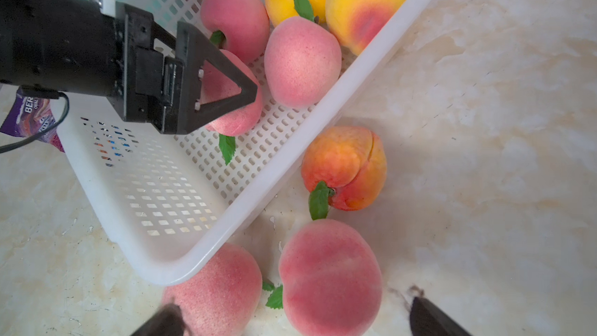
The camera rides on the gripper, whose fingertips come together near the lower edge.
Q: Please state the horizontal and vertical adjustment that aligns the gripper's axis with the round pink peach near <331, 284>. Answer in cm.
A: right by 2.2; down by 3.8
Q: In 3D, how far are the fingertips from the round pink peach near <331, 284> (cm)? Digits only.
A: 6.5
